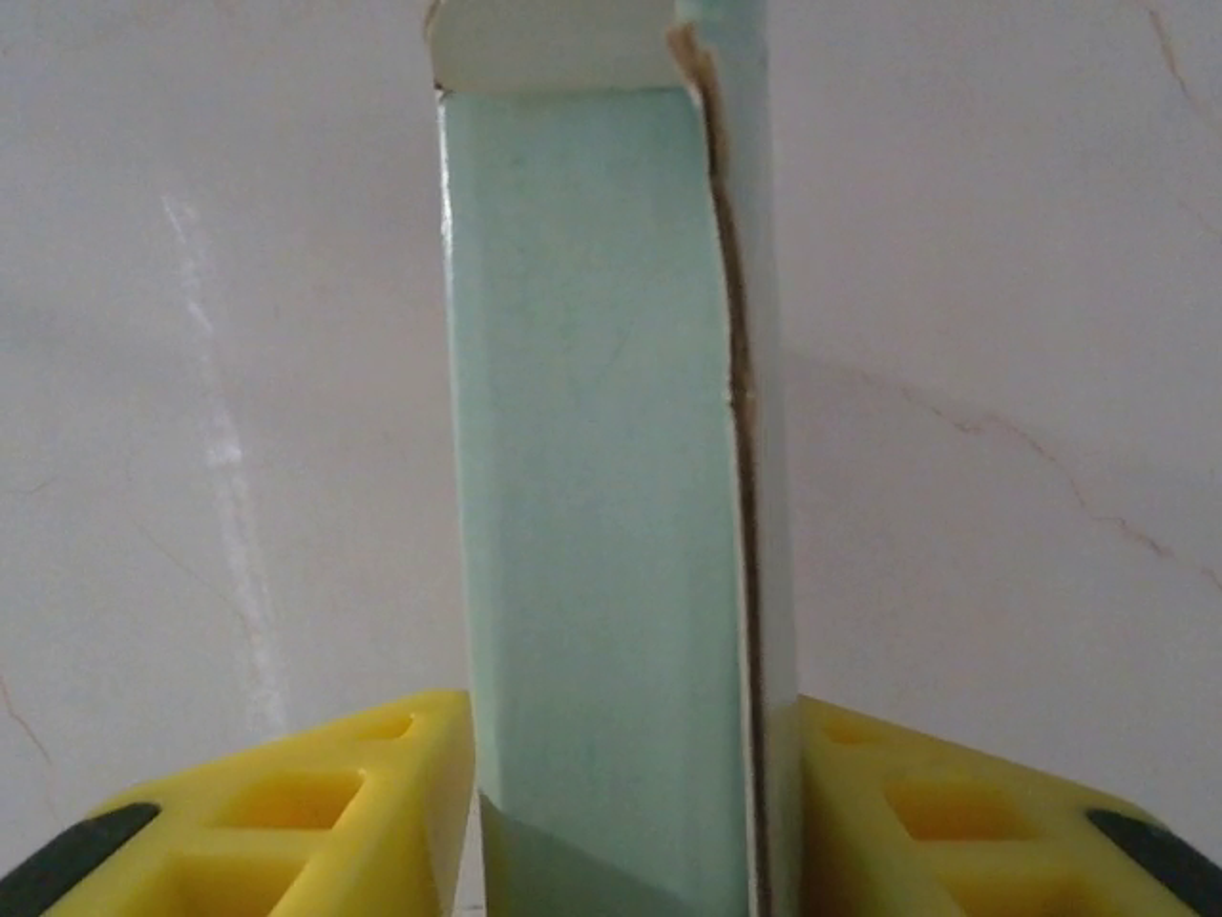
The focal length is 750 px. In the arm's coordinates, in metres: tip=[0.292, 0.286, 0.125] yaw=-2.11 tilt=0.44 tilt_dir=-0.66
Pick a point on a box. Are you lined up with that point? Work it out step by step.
Box: at (594, 478)
Spot straight below the gripper: (618, 726)
Gap right in the picture ≈ -0.004 m
Gap up in the picture ≈ 0.032 m
Picture right, in the arm's axes = (cos(yaw), sin(yaw)) = (cos(-2.11), sin(-2.11)) = (-0.513, -0.858)
Picture up, in the arm's axes = (-sin(yaw), cos(yaw)) = (0.858, -0.513)
Move = gap right × picture right + gap up × picture up = -0.004 × (-0.513, -0.858) + 0.032 × (0.858, -0.513) = (0.030, -0.013) m
New position = tip + move = (0.292, 0.286) + (0.030, -0.013) = (0.322, 0.273) m
Length of the move = √(0.030² + (-0.013)²) = 0.033 m
Lined up (within 0.02 m)? 0.033 ≥ 0.02, so no
